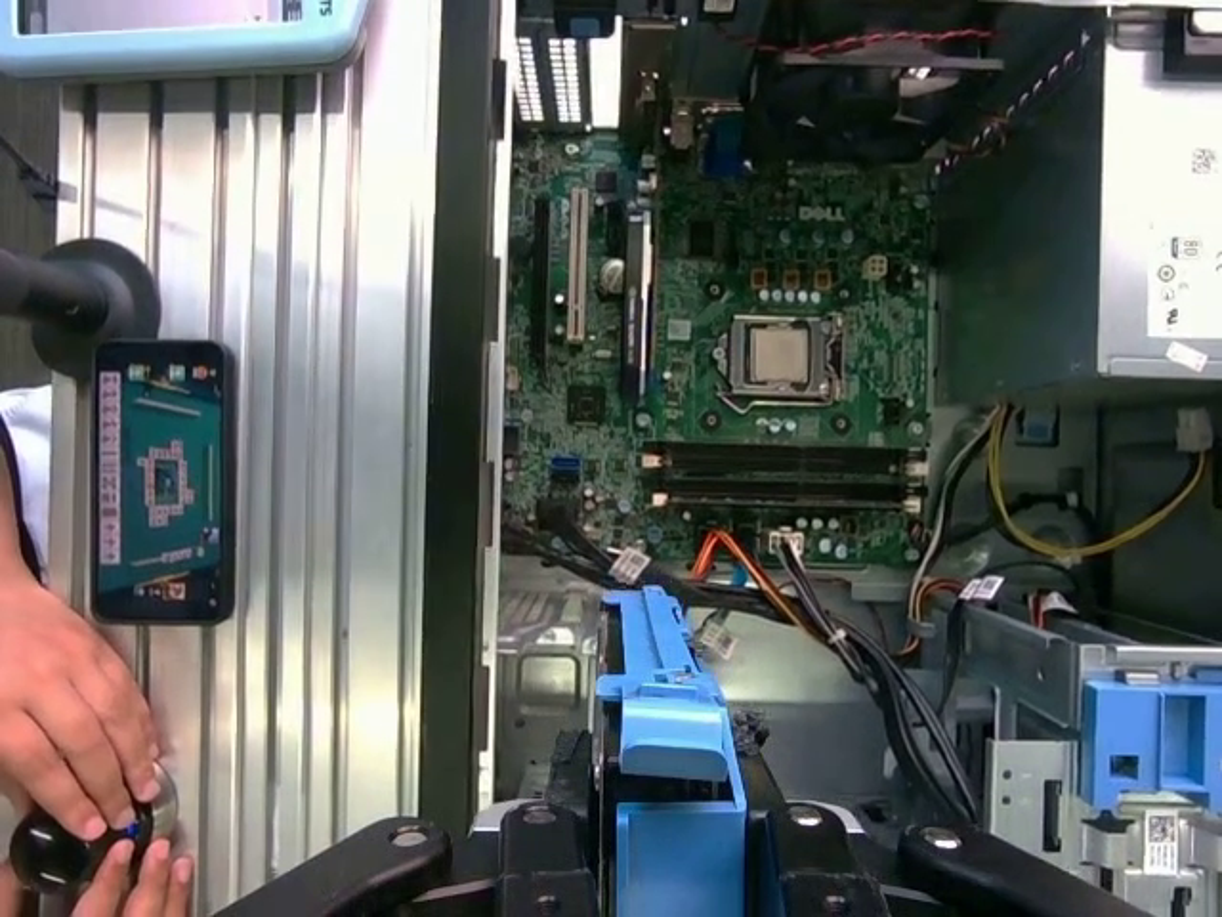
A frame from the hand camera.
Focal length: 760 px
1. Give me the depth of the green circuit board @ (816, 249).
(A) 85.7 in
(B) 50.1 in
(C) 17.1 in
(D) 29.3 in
(C)
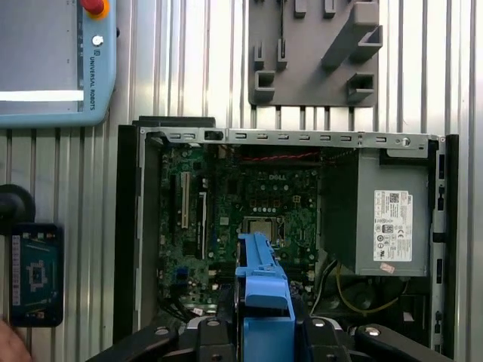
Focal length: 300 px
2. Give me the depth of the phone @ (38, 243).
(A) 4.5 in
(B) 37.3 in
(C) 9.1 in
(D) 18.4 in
(D)
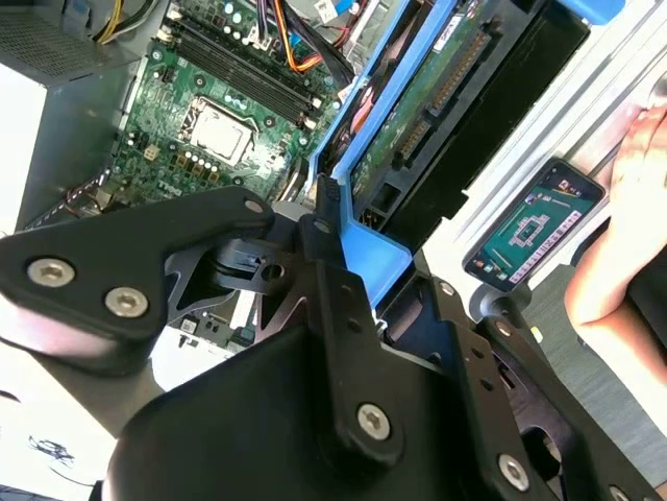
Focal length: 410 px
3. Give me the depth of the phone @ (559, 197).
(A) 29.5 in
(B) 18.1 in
(B)
